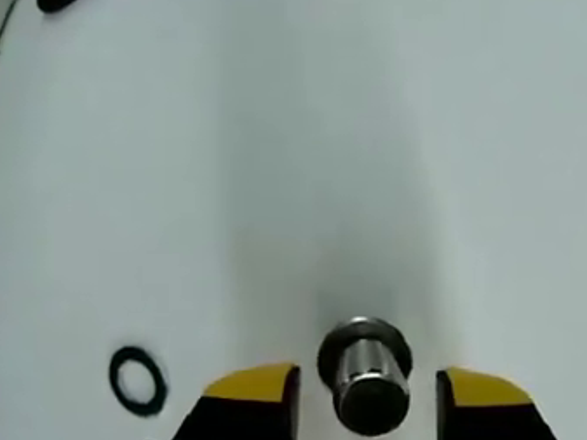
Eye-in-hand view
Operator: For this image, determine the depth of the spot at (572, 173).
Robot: Close to 140 mm.
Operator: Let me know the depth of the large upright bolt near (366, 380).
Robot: Maybe 79 mm.
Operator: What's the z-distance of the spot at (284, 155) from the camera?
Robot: Looks like 165 mm.
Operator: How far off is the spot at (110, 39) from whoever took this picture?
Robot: 201 mm or so.
